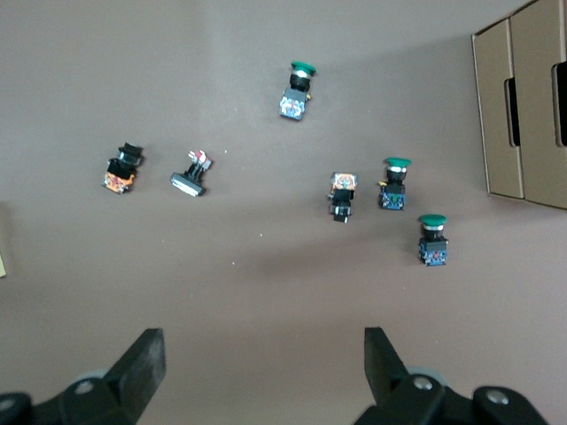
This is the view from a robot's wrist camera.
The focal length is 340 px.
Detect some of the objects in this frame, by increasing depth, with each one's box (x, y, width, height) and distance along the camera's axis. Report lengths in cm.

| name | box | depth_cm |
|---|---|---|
| cardboard box | [510, 0, 57, 208] | 37.6 |
| cardboard box | [473, 18, 51, 180] | 46.1 |
| small toy robot | [280, 61, 36, 59] | 49.9 |
| small toy robot | [170, 151, 42, 46] | 52.0 |
| small toy robot | [102, 143, 41, 51] | 52.0 |
| small toy robot | [378, 158, 33, 53] | 52.1 |
| small toy robot | [328, 173, 30, 50] | 52.1 |
| small toy robot | [419, 214, 29, 52] | 53.4 |

